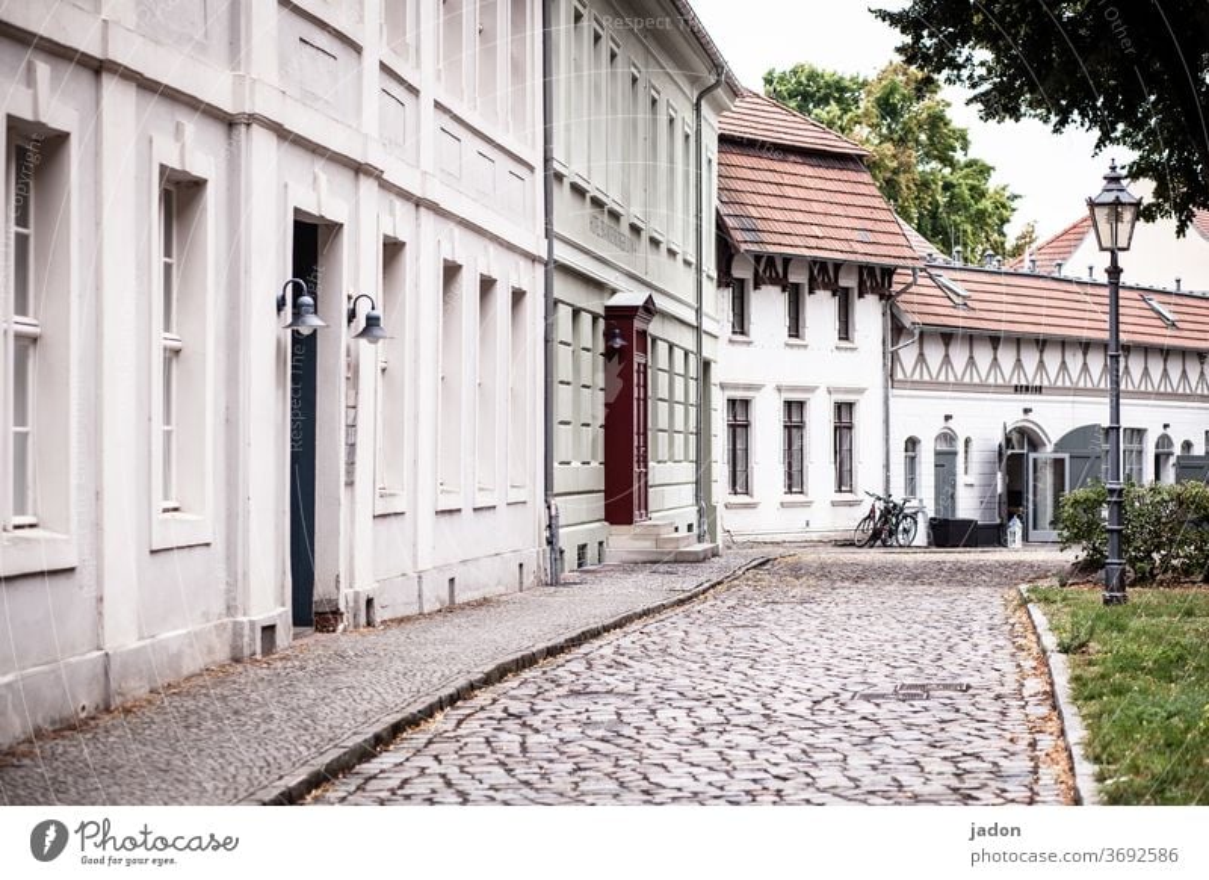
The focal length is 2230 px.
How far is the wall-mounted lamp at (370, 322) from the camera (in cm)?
1628.1
